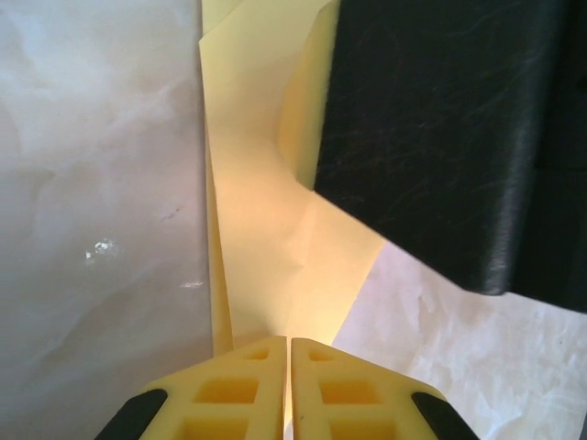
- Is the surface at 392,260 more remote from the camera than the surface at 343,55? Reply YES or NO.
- YES
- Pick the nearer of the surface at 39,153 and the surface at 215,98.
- It looks like the surface at 39,153 is nearer.
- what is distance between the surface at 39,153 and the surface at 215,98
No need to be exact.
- Looks like 0.04 m.
